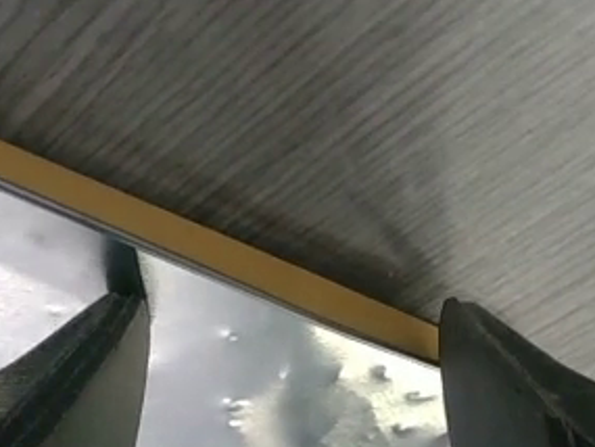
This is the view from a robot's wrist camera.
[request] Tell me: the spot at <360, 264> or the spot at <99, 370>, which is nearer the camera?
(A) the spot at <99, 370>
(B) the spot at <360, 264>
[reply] A
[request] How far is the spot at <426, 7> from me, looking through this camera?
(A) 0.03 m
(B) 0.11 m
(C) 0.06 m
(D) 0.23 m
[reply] B
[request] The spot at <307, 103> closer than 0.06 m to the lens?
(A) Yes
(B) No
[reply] B
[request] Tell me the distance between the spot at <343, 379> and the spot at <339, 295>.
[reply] 0.03 m.
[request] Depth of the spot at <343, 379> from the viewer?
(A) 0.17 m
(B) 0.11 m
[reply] A
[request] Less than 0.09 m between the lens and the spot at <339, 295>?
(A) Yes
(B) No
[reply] B
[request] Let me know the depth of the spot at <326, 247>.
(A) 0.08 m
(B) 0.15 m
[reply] B
